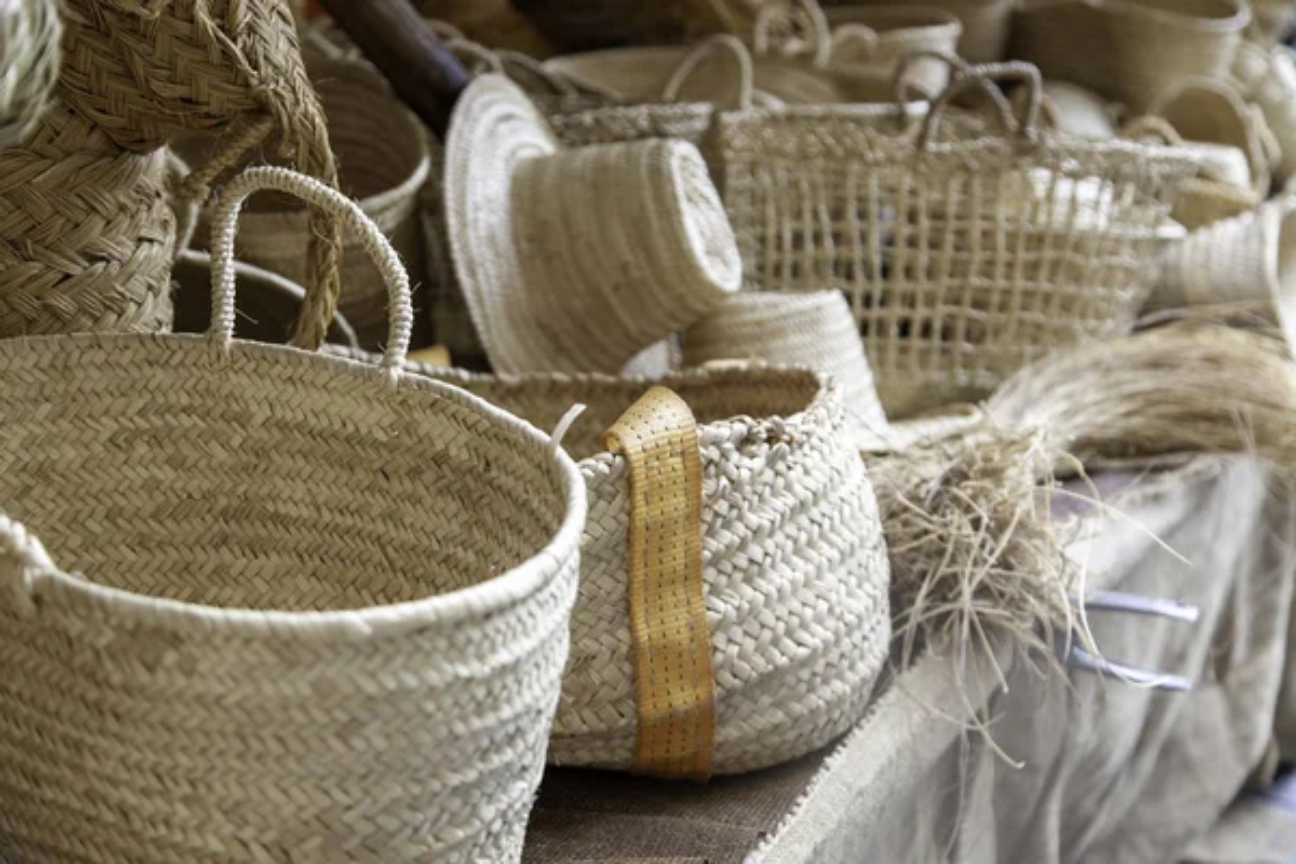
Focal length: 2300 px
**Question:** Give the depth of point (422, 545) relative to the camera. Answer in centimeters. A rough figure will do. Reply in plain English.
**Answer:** Point (422, 545) sits 140cm from the camera.

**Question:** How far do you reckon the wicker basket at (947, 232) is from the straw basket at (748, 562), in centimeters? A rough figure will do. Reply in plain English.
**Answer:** The direct distance between the wicker basket at (947, 232) and the straw basket at (748, 562) works out to 69cm.

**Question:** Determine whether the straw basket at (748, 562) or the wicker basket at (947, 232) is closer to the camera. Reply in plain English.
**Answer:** Of the two, the straw basket at (748, 562) and the wicker basket at (947, 232), the one nearest the camera is the straw basket.

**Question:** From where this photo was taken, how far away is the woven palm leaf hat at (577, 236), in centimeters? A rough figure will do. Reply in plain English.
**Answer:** Judging by eye, the woven palm leaf hat at (577, 236) is 188cm from the camera.

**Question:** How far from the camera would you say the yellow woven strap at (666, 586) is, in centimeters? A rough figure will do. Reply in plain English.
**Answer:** From the lens, the yellow woven strap at (666, 586) is about 144cm away.

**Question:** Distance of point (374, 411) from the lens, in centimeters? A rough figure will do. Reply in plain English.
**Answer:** Point (374, 411) lies at roughly 138cm from the camera.

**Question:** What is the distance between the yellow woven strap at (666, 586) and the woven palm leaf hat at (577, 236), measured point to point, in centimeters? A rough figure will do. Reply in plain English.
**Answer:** distance from the yellow woven strap at (666, 586) to the woven palm leaf hat at (577, 236) is roughly 51cm

